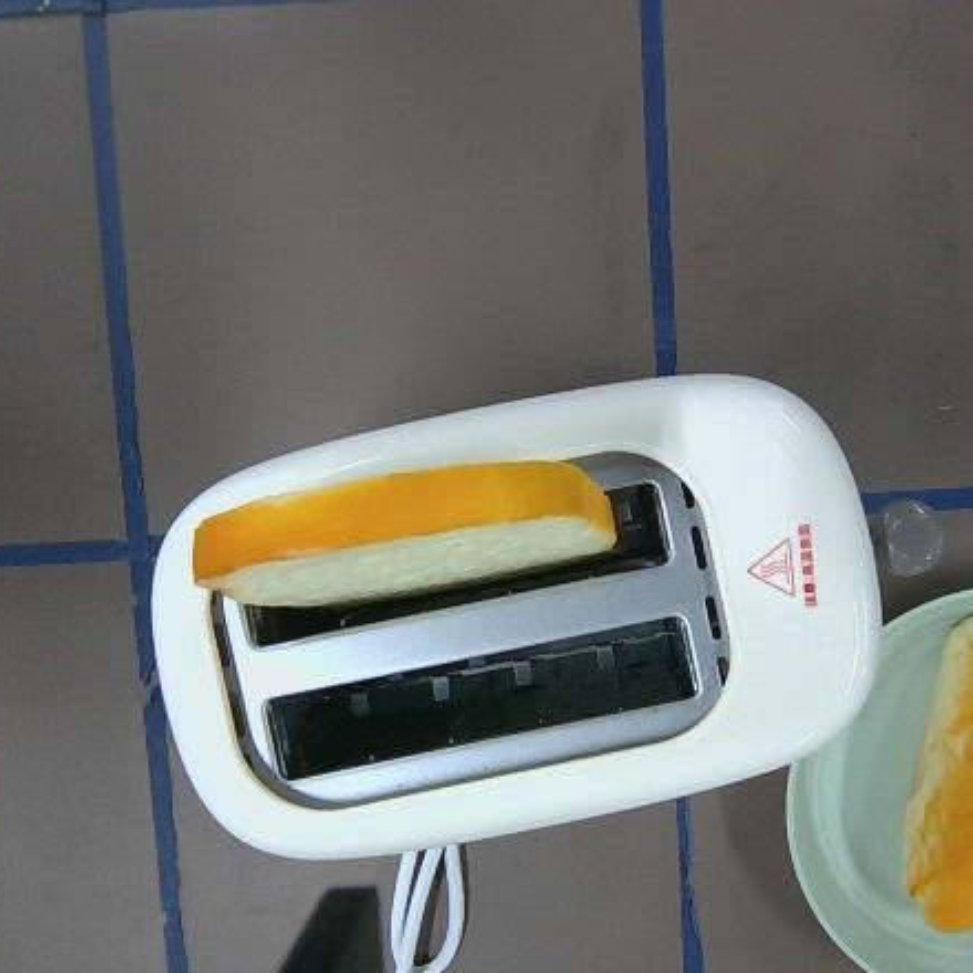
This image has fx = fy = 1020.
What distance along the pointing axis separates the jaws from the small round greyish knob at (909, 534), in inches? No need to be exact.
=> About 12 inches.
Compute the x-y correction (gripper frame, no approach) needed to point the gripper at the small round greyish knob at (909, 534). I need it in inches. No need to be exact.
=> Slide 5 inches right and 1 inch up.
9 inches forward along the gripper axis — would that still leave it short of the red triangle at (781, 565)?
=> Nope
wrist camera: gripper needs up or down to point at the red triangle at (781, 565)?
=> Head up to aim at the red triangle at (781, 565).
